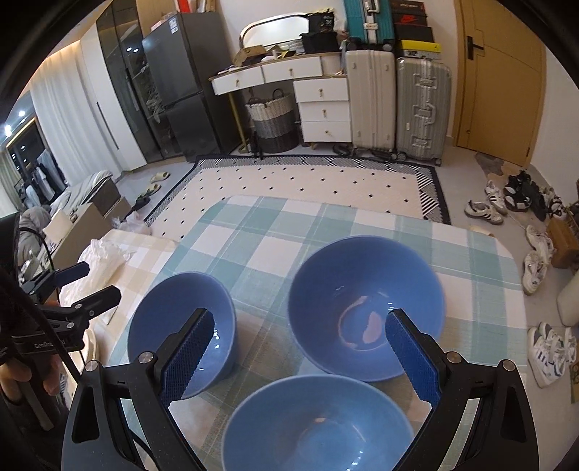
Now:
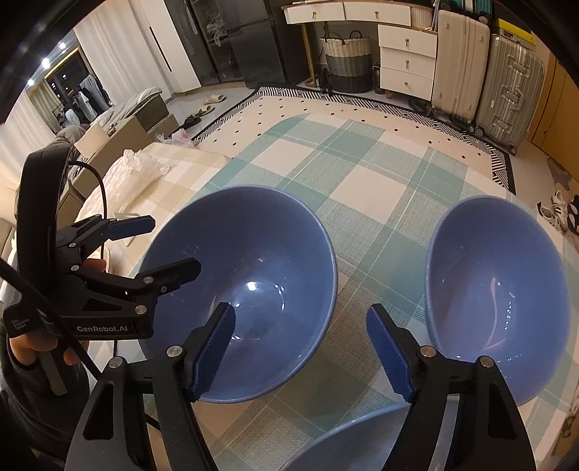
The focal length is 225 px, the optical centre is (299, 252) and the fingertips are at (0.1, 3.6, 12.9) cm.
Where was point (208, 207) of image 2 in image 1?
[165, 288]
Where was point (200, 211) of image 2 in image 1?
[160, 290]
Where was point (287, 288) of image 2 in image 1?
[221, 331]
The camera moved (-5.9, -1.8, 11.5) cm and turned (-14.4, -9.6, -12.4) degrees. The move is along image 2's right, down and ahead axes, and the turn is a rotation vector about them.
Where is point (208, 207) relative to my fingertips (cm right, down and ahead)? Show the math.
Same point in image 1: (165, 288)
Lens distortion: too large to triangulate
Estimated depth ≈ 18.0 cm
Right of the camera ≈ -7.8 cm
Down from the camera ≈ -3.9 cm
Offset = (right, down, depth) − fingertips = (-7.8, -3.9, 18.0) − (0.1, 3.6, 12.9) = (-7.9, -7.5, 5.1) cm
Would the fingertips close on that exact spot? no
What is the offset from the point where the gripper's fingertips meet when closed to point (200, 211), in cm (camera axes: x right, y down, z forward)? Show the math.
Same point in image 1: (160, 290)
Lens distortion: too large to triangulate
Estimated depth ≈ 18.0 cm
Right of the camera ≈ -8.6 cm
Down from the camera ≈ -3.7 cm
Offset = (right, down, depth) − fingertips = (-8.6, -3.7, 18.0) − (0.1, 3.6, 12.9) = (-8.7, -7.3, 5.1) cm
Would the fingertips close on that exact spot? no
